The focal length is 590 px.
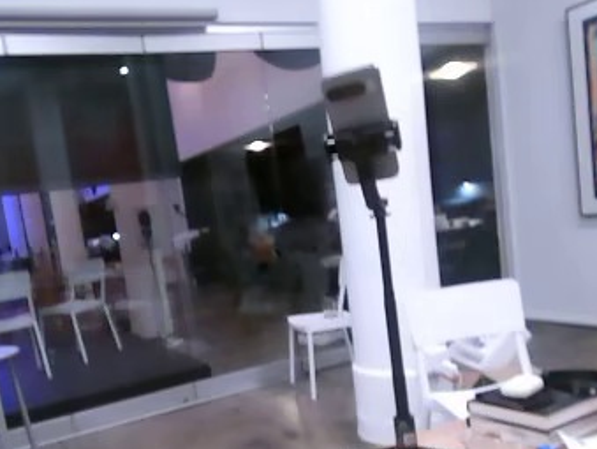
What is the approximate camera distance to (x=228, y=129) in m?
4.111

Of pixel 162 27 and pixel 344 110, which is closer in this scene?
pixel 344 110

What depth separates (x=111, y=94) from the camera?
141.69 inches

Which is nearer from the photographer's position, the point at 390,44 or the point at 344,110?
the point at 344,110

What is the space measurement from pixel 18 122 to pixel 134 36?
32.55 inches

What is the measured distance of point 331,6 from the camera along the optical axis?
9.946ft

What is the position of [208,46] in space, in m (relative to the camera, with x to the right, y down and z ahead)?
(-0.556, -1.079, 3.787)

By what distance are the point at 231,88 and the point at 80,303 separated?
1729 millimetres

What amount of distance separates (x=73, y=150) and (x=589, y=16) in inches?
148.29

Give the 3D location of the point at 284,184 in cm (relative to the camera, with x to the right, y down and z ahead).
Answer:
(-10.5, -29.0, 441.9)

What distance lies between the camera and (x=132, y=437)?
3.548 m

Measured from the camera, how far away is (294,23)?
13.359 ft

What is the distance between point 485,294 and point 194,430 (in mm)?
2013

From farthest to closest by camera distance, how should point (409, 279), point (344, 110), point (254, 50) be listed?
point (254, 50) → point (409, 279) → point (344, 110)

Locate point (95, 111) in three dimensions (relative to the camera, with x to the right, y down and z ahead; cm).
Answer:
(-120.3, -67.2, 354.7)

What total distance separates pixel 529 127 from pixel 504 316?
3.088m

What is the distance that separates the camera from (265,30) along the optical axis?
395.4 cm

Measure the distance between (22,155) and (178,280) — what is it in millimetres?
1287

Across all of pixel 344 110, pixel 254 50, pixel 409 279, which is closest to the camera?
pixel 344 110

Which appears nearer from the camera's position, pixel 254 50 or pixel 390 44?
pixel 390 44

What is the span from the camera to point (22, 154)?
10.801 ft

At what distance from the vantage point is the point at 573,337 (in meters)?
4.812

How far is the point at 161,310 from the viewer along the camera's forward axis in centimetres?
393.2
